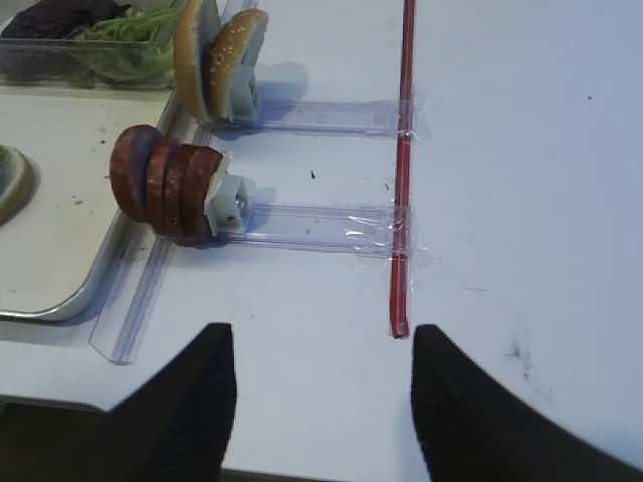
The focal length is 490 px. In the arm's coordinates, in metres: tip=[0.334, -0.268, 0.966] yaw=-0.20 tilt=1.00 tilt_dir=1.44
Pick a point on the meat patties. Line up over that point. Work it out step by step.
Meat patties: at (166, 181)
Spot straight below the gripper: (354, 478)
Offset right in the image ≈ -0.107 m
Offset up in the image ≈ 0.158 m
Image right, in the arm's axes = (cos(yaw), sin(yaw)) = (cos(-0.20), sin(-0.20)) = (0.980, -0.199)
Image up, in the arm's axes = (-sin(yaw), cos(yaw)) = (0.199, 0.980)
Move = offset right * image right + offset up * image up = -0.107 * (0.980, -0.199) + 0.158 * (0.199, 0.980) = (-0.073, 0.176) m
Goal = tip + move = (0.334, -0.268) + (-0.073, 0.176) = (0.261, -0.092) m
Distance to move = sqrt((-0.073)^2 + 0.176^2) = 0.191 m
Lined up already (within 0.02 m)? 0.191 >= 0.02, so no
